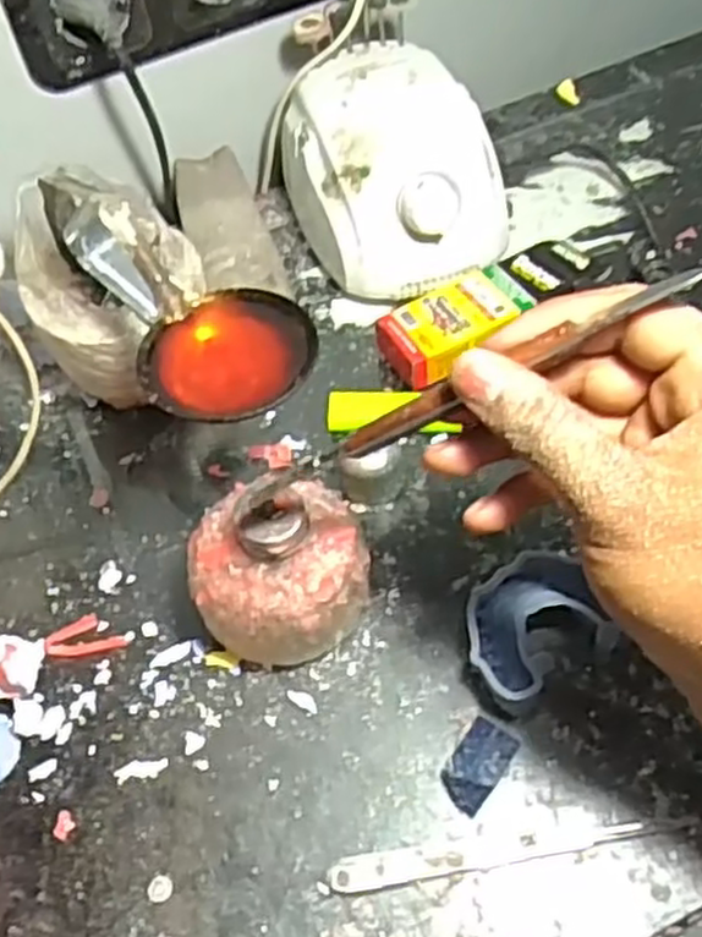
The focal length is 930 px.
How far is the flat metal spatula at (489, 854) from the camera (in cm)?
35.4
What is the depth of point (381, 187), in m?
0.49
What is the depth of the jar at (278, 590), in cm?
39.1
